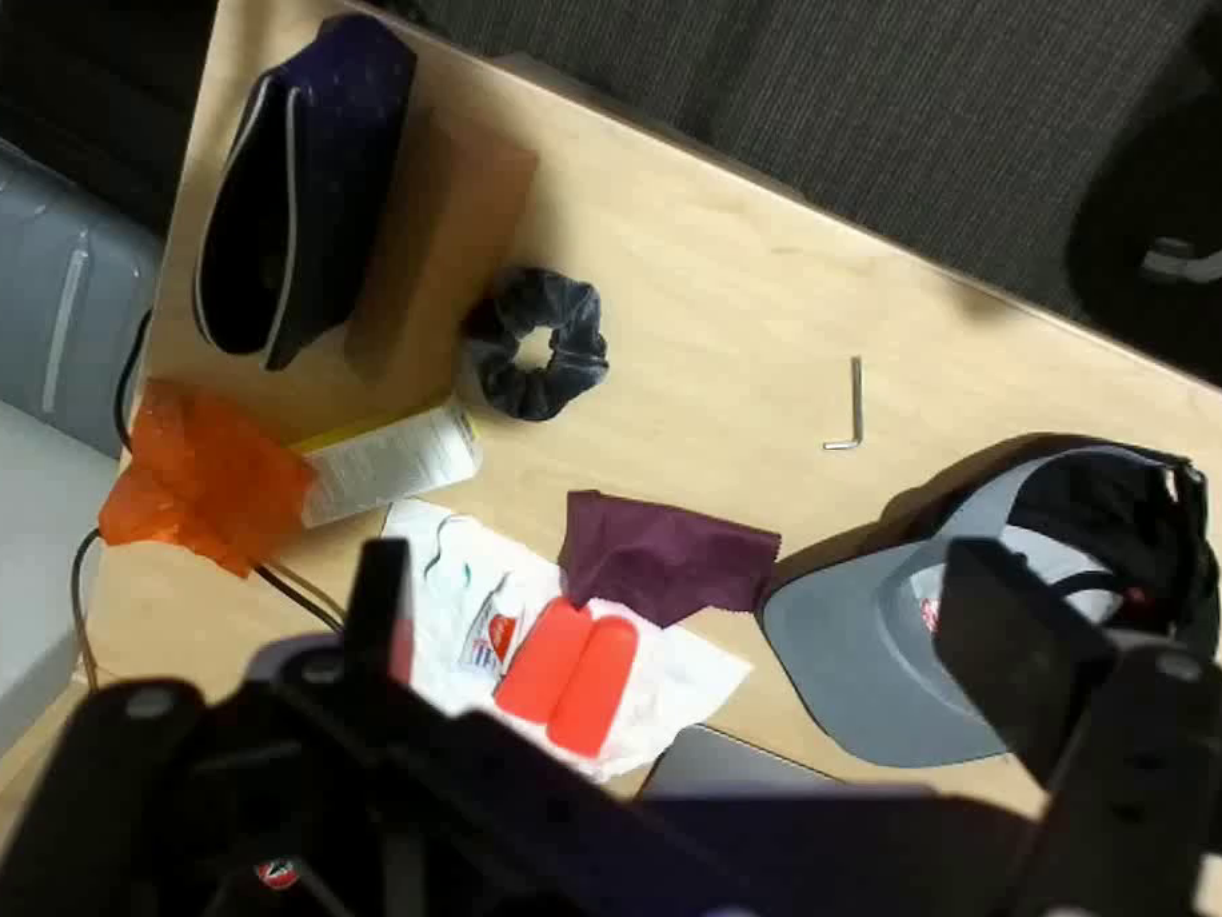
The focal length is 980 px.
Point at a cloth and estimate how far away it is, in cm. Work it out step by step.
Position in the image: (662, 558)
Edge pixels: (565, 540), (764, 591)
Size in pixels = √((764 - 565)² + (591 - 540)²) = 205 px
Actual size ≈ 13.6 cm
Distance = focal length × actual size / size in pixels = 980 × 13.6 / 205 = 65.0 cm
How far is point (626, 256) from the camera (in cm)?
57.8
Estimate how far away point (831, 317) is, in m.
0.57
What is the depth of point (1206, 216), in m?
1.17
